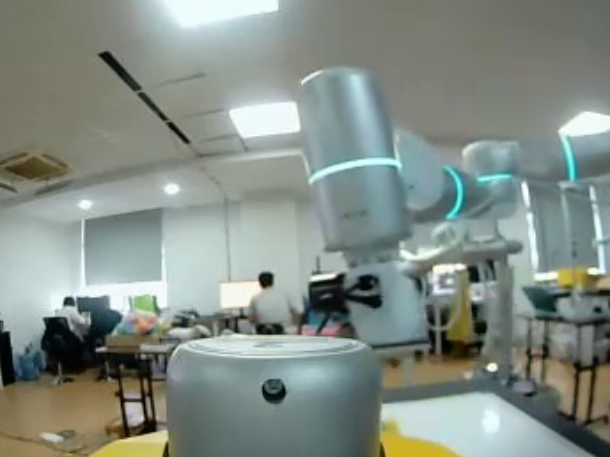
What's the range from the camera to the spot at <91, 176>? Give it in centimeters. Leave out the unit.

413

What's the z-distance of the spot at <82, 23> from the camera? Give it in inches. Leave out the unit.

67

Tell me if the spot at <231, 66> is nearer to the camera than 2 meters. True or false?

false

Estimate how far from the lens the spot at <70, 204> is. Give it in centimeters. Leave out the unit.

455

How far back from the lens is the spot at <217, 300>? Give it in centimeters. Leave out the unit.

488

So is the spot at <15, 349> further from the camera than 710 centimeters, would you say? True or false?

false

